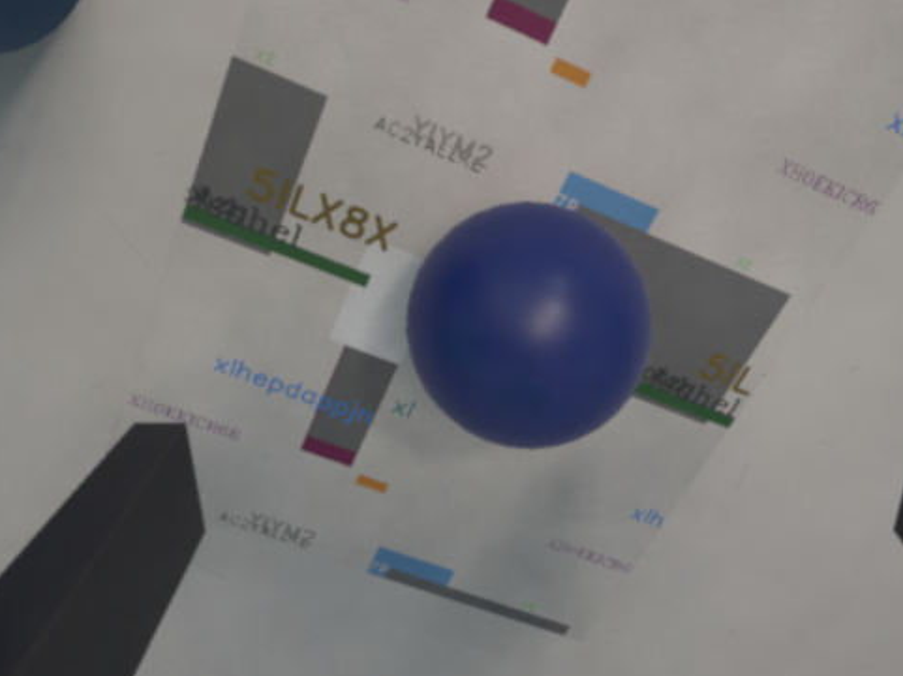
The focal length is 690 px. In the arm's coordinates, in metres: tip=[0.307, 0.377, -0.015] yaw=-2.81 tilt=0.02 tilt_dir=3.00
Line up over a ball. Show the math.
Ball: pixel (530, 325)
Spot straight below the gripper: (526, 350)
Offset right in the image ≈ 0.002 m
Offset up in the image ≈ 0.005 m
Image right, in the arm's axes = (cos(yaw), sin(yaw)) = (cos(-2.81), sin(-2.81)) = (-0.946, -0.326)
Image up, in the arm's axes = (-sin(yaw), cos(yaw)) = (0.326, -0.946)
Move = offset right × image right + offset up × image up = 0.002 × (-0.946, -0.326) + 0.005 × (0.326, -0.946) = (0.000, -0.005) m
Target = tip + move = (0.307, 0.377) + (0.000, -0.005) = (0.307, 0.372) m
Distance to move = √(0.000² + (-0.005)²) = 0.005 m
Lined up to begin with (within 0.02 m)? 0.005 < 0.02, so yes
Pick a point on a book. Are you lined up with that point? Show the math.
Book: pixel (581, 66)
Spot straight below the gripper: (526, 350)
Offset right in the image ≈ 0.017 m
Offset up in the image ≈ 0.047 m
Image right, in the arm's axes = (cos(yaw), sin(yaw)) = (cos(-2.81), sin(-2.81)) = (-0.946, -0.326)
Image up, in the arm's axes = (-sin(yaw), cos(yaw)) = (0.326, -0.946)
Move = offset right × image right + offset up × image up = 0.017 × (-0.946, -0.326) + 0.047 × (0.326, -0.946) = (-0.001, -0.050) m
Target = tip + move = (0.307, 0.377) + (-0.001, -0.050) = (0.306, 0.327) m
Distance to move = √((-0.001)² + (-0.050)²) = 0.050 m
Lined up (within 0.02 m)? 0.050 ≥ 0.02, so no
